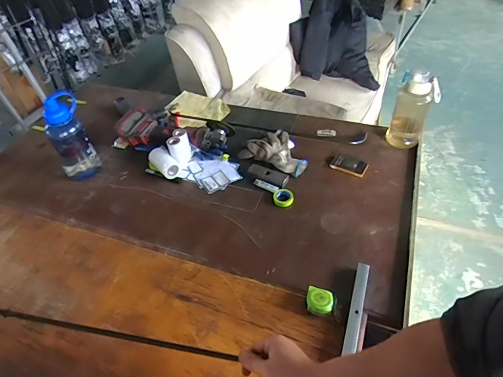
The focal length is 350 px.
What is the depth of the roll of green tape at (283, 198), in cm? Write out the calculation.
Edges: (272, 198), (294, 198)
Physical size ≈ 6.2 cm
Apparent size = 294 − 272 = 22 px
Distance = focal length × physical size / apparent size = 350 × 6.2 / 22 = 98.6 cm
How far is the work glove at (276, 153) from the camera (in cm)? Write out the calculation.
Edges: (245, 142), (307, 162)
Physical size ≈ 20.7 cm
Apparent size = √((307 − 245)² + (162 − 142)²) = 65 px
Distance = focal length × physical size / apparent size = 350 × 20.7 / 65 = 111.5 cm
